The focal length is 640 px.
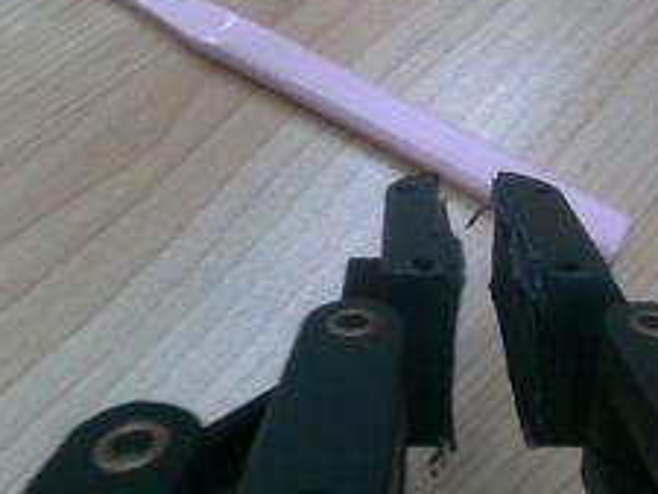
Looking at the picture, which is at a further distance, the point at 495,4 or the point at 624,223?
the point at 495,4

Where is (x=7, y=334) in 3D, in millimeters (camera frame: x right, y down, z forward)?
(-64, 18, 138)

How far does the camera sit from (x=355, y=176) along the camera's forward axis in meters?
0.147

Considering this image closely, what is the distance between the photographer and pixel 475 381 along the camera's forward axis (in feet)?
0.421

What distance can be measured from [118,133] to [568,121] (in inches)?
4.21

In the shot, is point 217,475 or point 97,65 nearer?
point 217,475

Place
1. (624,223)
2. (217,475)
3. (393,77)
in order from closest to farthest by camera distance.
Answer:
1. (217,475)
2. (624,223)
3. (393,77)

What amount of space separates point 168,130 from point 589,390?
0.368 ft

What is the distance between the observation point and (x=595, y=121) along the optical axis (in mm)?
148

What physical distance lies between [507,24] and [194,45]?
0.259 ft

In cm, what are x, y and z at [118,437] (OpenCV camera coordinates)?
(-2.0, 1.8, 6.5)

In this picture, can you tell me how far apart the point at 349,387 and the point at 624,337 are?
32mm

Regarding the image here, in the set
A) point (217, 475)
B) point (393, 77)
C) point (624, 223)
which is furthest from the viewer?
point (393, 77)

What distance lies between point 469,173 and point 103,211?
82 millimetres

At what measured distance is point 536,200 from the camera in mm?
98

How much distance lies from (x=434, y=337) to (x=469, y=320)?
0.052m

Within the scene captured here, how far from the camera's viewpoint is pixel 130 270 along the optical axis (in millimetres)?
142

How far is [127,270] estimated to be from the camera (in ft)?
0.465

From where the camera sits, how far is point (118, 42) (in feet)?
0.533

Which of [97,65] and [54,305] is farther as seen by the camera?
[97,65]

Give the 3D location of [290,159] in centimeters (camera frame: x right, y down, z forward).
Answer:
(-0.8, -2.0, 14.9)

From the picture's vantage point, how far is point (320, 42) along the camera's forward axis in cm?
16.0

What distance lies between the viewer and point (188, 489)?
60mm
